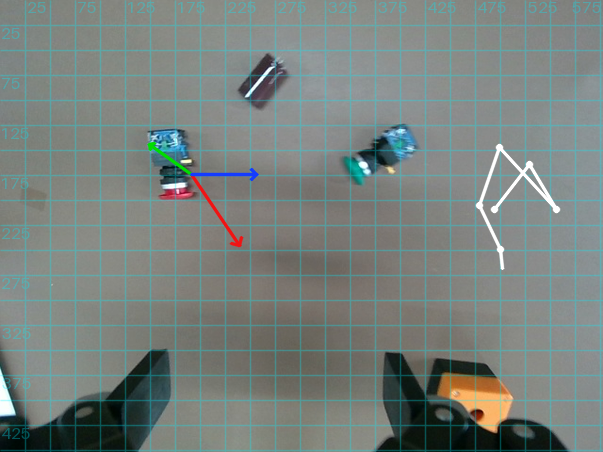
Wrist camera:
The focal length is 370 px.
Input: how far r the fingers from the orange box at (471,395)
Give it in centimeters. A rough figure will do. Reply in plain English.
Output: Straight-line range from the fingertips to the orange box at (471,395): 39 centimeters.
